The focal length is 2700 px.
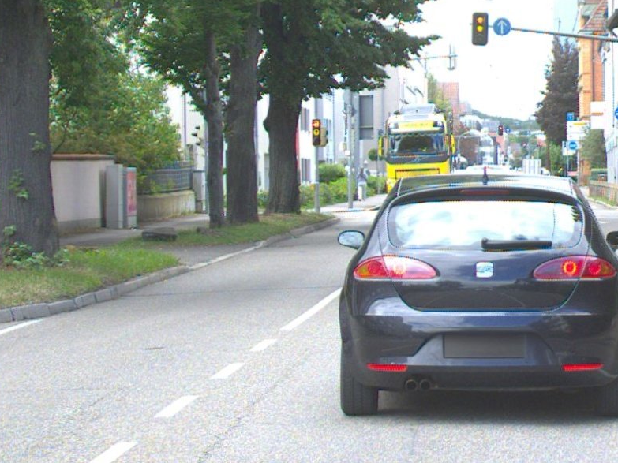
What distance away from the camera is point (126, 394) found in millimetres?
19090

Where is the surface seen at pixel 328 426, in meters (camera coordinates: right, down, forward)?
(0.12, 1.13, 15.87)

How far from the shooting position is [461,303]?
592 inches

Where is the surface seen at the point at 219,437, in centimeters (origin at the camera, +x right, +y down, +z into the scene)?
(-51, 117, 1560)

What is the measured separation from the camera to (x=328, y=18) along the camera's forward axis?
7244 centimetres

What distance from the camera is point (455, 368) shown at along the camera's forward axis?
15.1 m

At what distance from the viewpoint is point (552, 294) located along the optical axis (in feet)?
49.4

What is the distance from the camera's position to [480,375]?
15.1m

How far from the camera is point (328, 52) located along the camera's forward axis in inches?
2839

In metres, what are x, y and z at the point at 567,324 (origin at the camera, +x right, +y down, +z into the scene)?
(1.43, 0.52, 14.97)

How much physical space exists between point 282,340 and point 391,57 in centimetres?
5057

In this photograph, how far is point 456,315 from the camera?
49.5ft

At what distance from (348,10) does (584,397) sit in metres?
54.6

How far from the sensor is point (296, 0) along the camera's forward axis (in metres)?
69.2

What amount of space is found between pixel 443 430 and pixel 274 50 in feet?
159
